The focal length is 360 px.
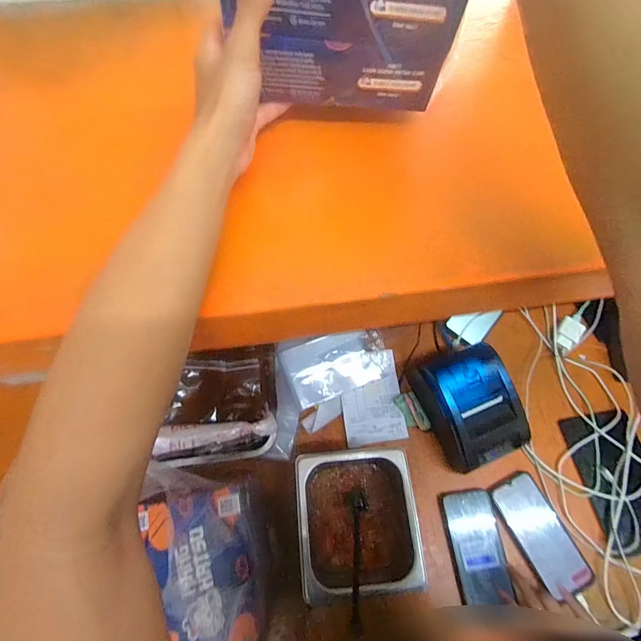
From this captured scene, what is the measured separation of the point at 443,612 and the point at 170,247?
0.634 m

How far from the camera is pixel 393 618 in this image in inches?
21.50

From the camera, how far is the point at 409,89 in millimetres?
311

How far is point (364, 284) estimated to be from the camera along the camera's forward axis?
29.2cm

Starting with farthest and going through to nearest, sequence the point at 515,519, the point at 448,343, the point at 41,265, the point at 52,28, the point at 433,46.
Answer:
the point at 448,343 → the point at 515,519 → the point at 52,28 → the point at 41,265 → the point at 433,46

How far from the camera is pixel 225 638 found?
1.262ft

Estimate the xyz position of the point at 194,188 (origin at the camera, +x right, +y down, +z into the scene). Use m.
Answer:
(-0.081, -0.085, 0.232)

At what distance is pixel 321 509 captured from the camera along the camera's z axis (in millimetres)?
544

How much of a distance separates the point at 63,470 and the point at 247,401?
382mm

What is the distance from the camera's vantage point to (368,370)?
2.106 feet

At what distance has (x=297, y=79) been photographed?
0.301 m

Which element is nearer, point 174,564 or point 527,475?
point 174,564

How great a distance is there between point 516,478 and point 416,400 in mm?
204

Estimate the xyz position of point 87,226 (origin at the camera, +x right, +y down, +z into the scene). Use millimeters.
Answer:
(-230, -92, 355)

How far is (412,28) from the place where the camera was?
268mm

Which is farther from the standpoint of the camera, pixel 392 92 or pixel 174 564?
pixel 174 564

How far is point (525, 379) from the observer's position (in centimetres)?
66.5

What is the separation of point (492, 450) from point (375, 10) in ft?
1.932

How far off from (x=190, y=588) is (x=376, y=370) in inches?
15.89

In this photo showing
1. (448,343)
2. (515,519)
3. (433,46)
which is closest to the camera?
(433,46)

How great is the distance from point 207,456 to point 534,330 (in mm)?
643

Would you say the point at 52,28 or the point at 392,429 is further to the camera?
the point at 392,429

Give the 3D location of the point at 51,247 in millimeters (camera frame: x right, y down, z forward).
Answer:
(-244, -66, 326)
